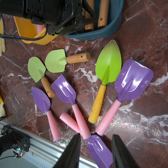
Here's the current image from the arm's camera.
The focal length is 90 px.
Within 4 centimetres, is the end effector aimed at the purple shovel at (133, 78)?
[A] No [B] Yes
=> A
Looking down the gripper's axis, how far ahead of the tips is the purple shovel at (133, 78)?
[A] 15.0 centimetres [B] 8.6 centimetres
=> A
